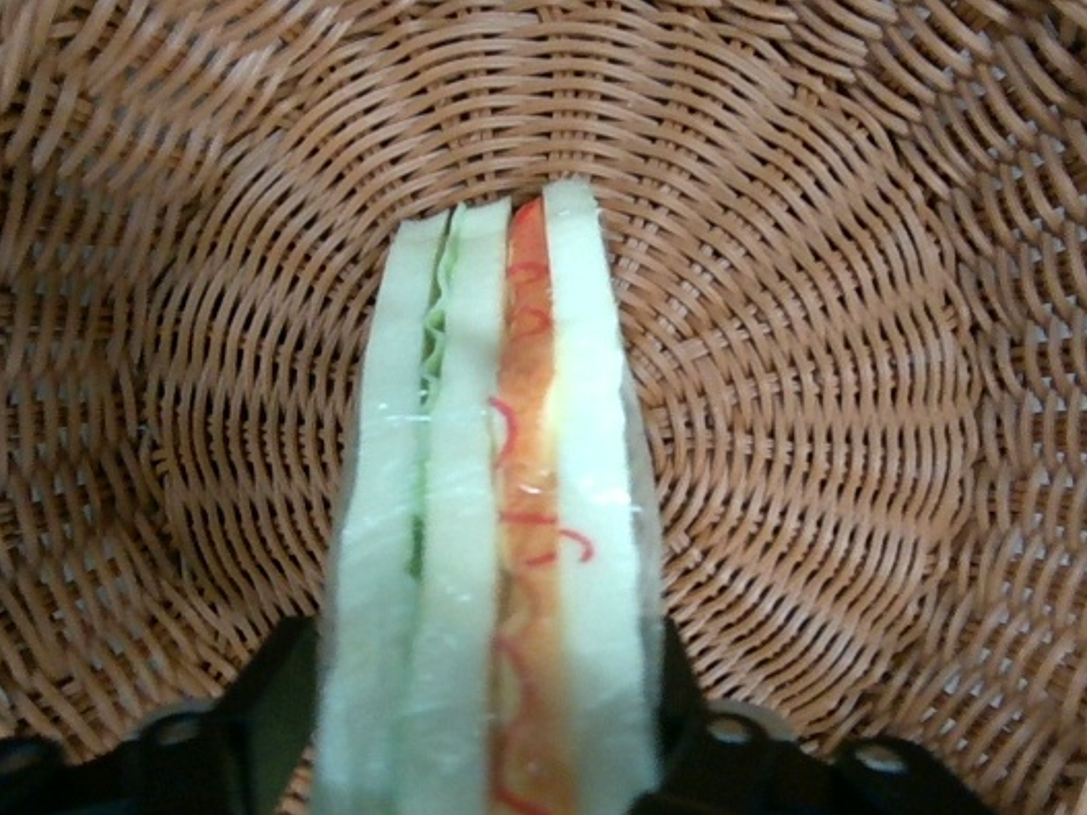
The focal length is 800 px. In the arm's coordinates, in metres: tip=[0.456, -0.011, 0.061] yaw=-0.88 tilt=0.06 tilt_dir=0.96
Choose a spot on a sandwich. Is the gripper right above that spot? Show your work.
Sandwich: pixel (496, 512)
Going straight down, the gripper lands at: (482, 655)
Error right in the image ~ 0.005 m
Error up in the image ~ 0.035 m
Image right, in the arm's axes = (cos(yaw), sin(yaw)) = (cos(-0.88), sin(-0.88)) = (0.637, -0.771)
Image up, in the arm's axes = (-sin(yaw), cos(yaw)) = (0.771, 0.637)
Move = error right * image right + error up * image up = 0.005 * (0.637, -0.771) + 0.035 * (0.771, 0.637) = (0.030, 0.018) m
Goal = tip + move = (0.456, -0.011) + (0.030, 0.018) = (0.486, 0.007) m
Length of the move = sqrt(0.030**2 + 0.018**2) = 0.035 m
Lined up (within 0.02 m)? 0.035 >= 0.02, so no
